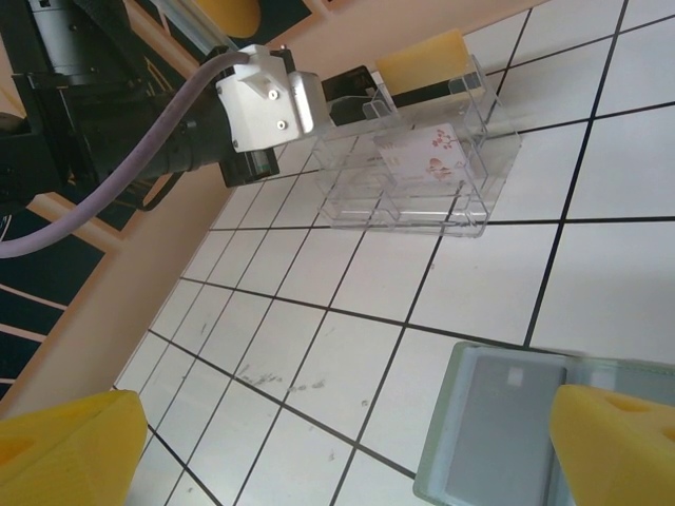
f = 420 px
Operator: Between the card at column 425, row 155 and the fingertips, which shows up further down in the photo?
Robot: the fingertips
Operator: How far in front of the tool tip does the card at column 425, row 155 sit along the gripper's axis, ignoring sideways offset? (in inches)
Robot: 11.6 inches
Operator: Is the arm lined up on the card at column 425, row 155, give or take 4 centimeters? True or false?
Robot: false
